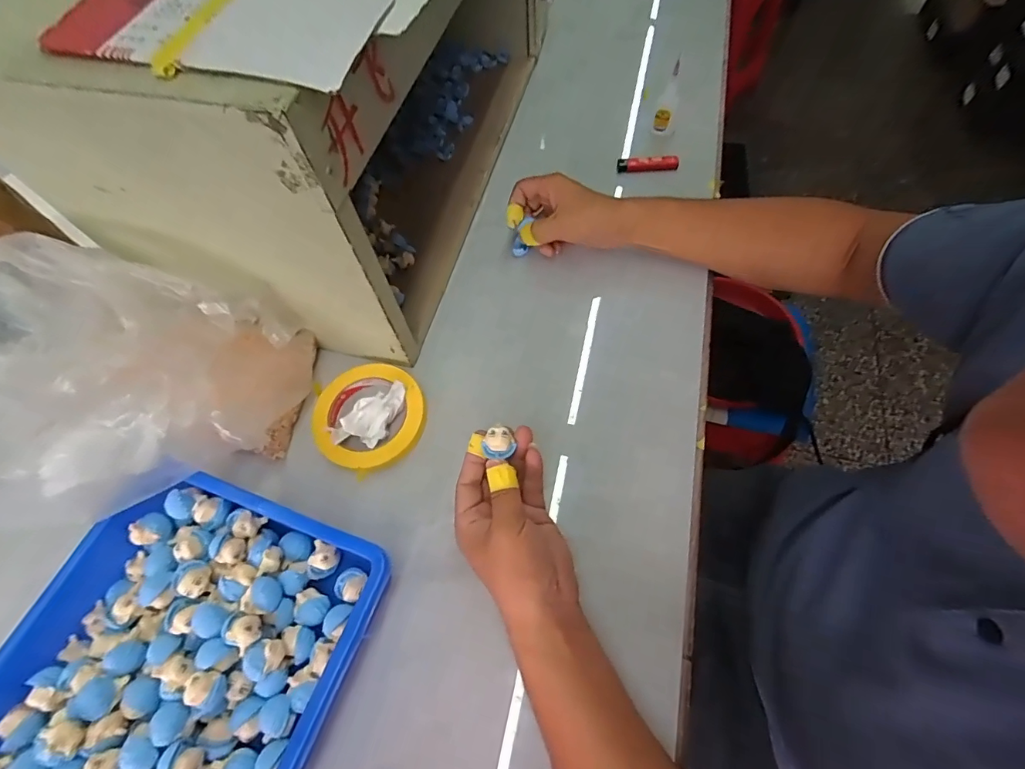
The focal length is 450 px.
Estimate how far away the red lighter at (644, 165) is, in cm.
61.0
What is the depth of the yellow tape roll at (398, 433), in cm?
46.0
